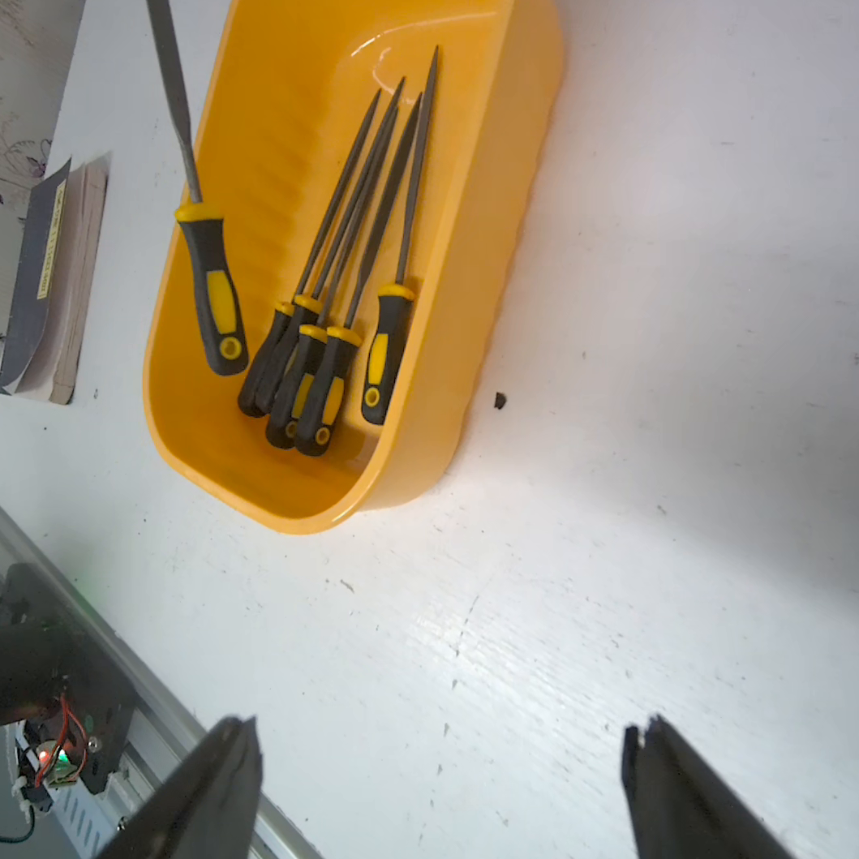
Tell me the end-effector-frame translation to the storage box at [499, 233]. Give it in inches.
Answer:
right by 1.0, up by 2.3 and forward by 6.4
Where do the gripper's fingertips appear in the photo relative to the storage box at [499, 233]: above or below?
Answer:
below
